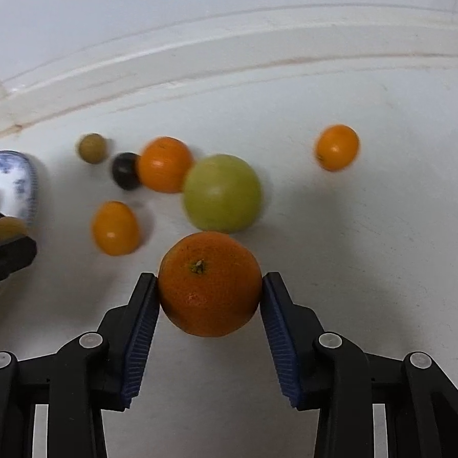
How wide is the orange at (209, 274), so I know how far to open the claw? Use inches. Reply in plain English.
About 1.4 in across.
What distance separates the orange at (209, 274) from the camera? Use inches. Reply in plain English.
4.0 in, roughly.
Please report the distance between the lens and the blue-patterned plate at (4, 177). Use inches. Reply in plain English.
10.6 in from the camera.
